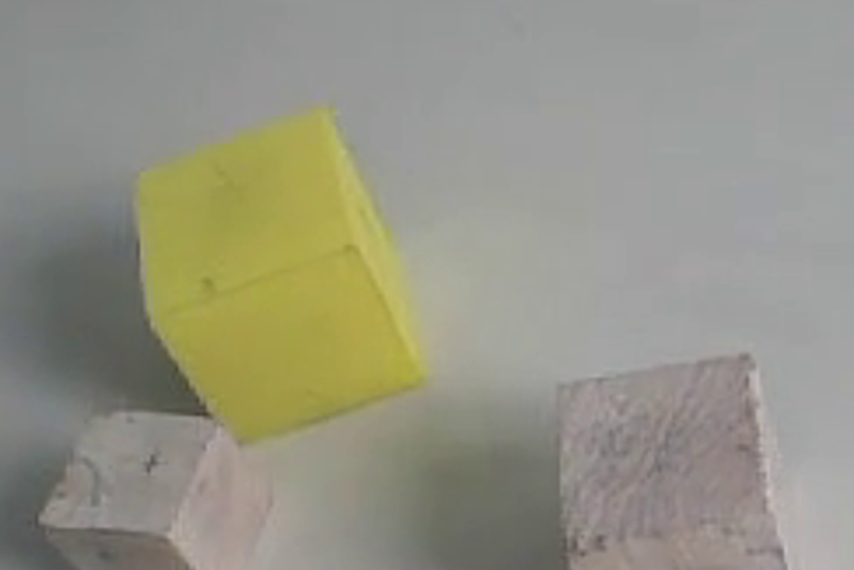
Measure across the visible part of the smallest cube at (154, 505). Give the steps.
Physical size ≈ 5.3 cm
Edges: (73, 465), (251, 554)
Size in pixels = √((251 - 73)² + (554 - 465)²) = 199 px
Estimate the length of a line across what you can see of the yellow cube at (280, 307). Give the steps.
Physical size ≈ 8.2 cm
Edges: (224, 143), (319, 418)
Size in pixels = √((319 - 224)² + (418 - 143)²) = 291 px
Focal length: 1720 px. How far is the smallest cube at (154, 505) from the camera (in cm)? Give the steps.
Depth = focal length · physical size / size in pixels = 1720 · 5.3 / 199 = 45.8 cm
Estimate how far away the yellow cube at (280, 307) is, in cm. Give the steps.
Depth = focal length · physical size / size in pixels = 1720 · 8.2 / 291 = 48.5 cm
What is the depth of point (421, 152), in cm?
57.2
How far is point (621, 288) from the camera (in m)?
0.514
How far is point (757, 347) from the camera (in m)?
0.488
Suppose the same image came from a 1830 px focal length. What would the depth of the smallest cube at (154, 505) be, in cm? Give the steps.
Depth = focal length · physical size / size in pixels = 1830 · 5.3 / 199 = 48.7 cm
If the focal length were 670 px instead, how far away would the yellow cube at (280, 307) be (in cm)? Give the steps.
Depth = focal length · physical size / size in pixels = 670 · 8.2 / 291 = 18.9 cm
